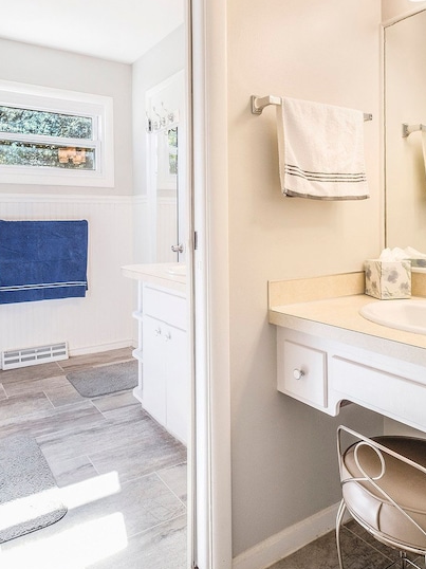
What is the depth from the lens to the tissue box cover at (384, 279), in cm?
168.3
